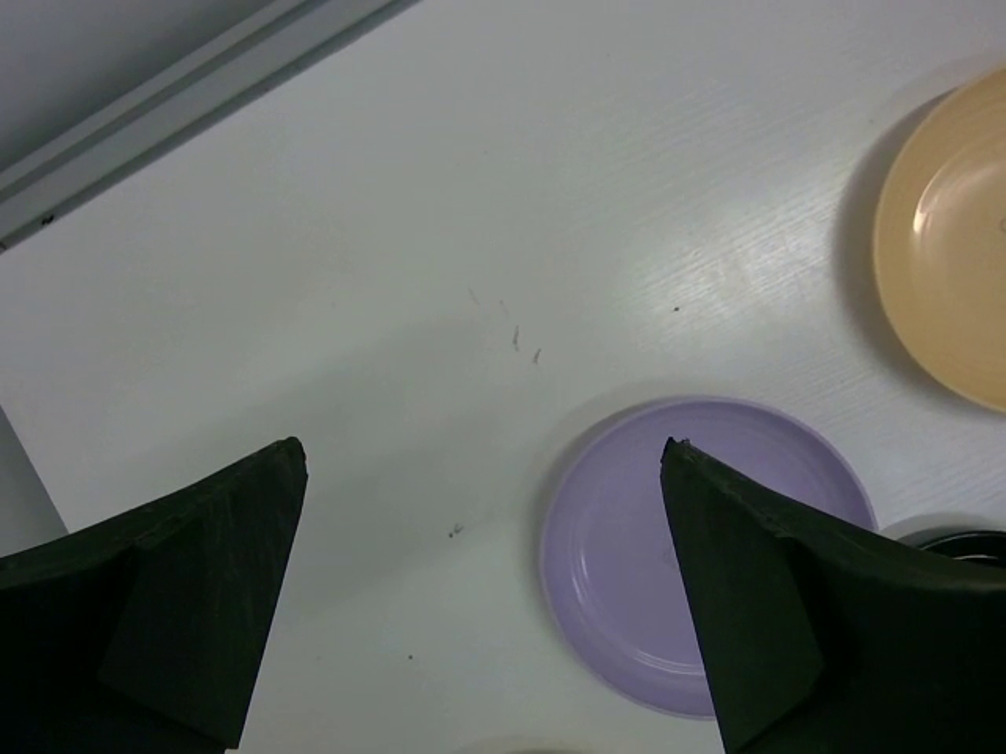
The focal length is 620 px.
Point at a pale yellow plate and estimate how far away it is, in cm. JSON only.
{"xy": [940, 212], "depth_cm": 35.8}
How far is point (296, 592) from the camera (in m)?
0.42
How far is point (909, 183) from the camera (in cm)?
35.5
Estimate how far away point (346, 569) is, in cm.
41.8
